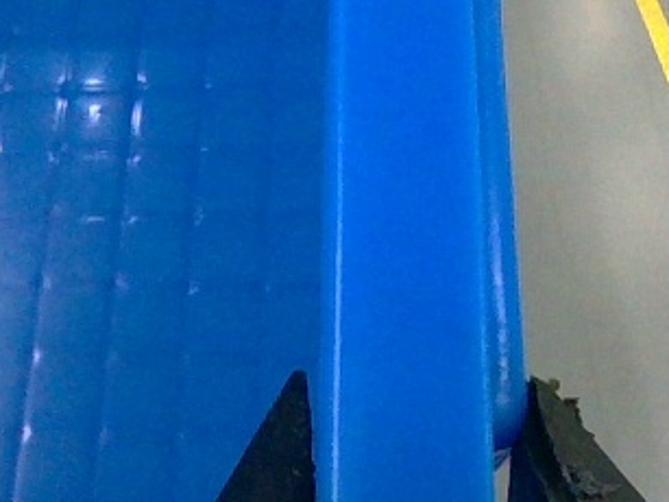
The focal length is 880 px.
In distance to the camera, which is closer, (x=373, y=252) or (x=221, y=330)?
(x=373, y=252)

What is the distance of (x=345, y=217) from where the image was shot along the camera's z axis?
0.278ft

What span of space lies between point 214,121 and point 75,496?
112 mm

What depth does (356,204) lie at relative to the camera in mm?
85

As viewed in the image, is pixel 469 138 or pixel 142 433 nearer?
pixel 469 138

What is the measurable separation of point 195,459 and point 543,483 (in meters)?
0.167

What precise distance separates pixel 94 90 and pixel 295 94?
0.205ft

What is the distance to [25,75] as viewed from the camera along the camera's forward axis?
273 mm

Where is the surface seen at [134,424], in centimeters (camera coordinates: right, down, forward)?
(-5.4, 4.6, 23.7)

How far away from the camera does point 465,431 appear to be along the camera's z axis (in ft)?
0.260

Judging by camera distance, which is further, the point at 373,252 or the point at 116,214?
the point at 116,214

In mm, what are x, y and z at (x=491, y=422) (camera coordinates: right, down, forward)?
(15, 16, 84)

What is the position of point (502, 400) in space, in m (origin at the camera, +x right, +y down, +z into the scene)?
(0.016, 0.014, 0.082)

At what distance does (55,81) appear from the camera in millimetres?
271

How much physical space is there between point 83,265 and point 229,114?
0.062m

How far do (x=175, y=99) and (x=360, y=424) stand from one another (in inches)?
7.98

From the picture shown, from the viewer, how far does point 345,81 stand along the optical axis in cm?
8.9

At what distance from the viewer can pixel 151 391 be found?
23.9cm

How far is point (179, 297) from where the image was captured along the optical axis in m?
0.245

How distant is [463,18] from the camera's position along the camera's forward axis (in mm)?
92

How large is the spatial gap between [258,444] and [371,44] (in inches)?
1.66
